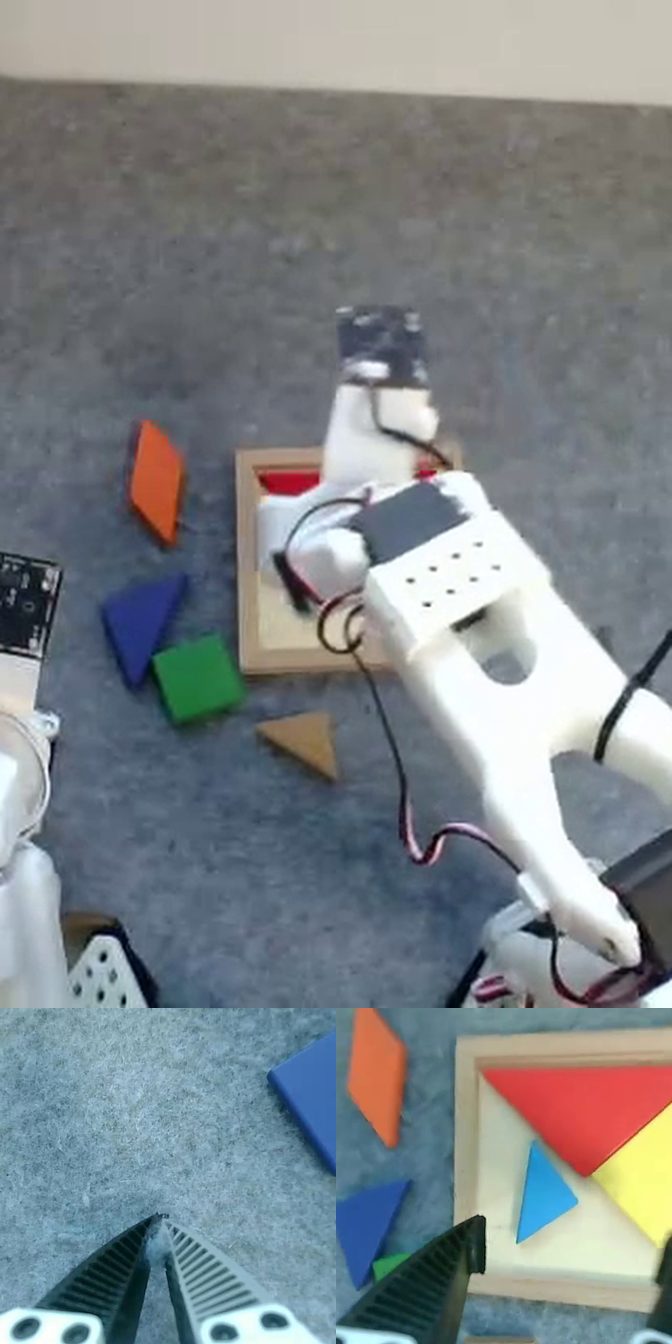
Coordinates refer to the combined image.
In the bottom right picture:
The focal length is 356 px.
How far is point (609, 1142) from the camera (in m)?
0.15
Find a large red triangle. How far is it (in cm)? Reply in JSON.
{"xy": [590, 1109], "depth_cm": 15.2}
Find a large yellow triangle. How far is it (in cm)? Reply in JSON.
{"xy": [670, 1179], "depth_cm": 14.7}
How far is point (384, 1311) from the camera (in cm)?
8.2
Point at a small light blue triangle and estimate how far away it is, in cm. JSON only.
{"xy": [542, 1195], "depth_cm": 16.1}
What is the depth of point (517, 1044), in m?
0.16
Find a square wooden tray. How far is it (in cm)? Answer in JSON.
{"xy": [467, 1160], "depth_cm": 16.6}
